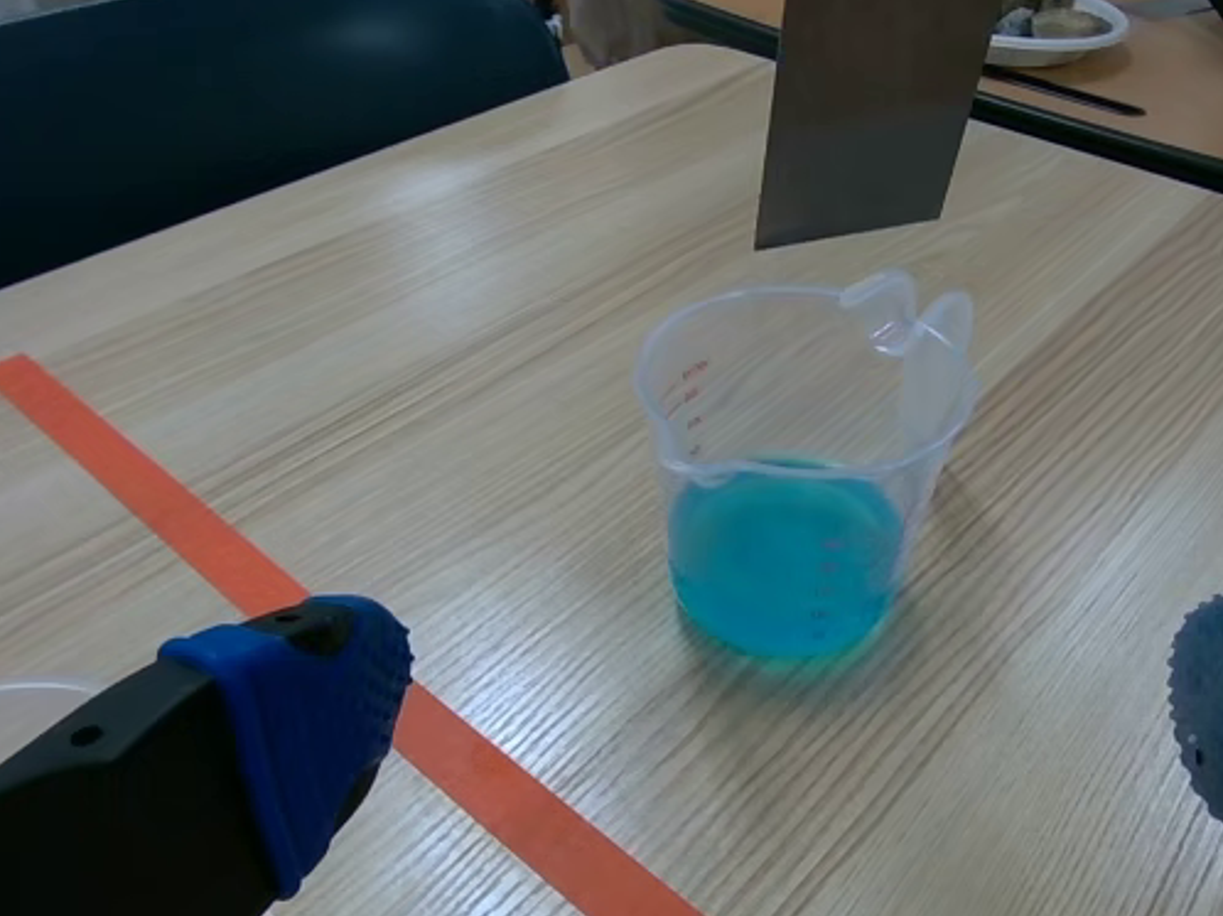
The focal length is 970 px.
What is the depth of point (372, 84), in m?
0.608
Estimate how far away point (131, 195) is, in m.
0.526
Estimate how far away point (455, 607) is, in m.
0.328
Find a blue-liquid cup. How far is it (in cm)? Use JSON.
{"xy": [809, 406], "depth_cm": 32.6}
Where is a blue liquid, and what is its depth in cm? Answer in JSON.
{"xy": [782, 558], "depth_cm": 28.1}
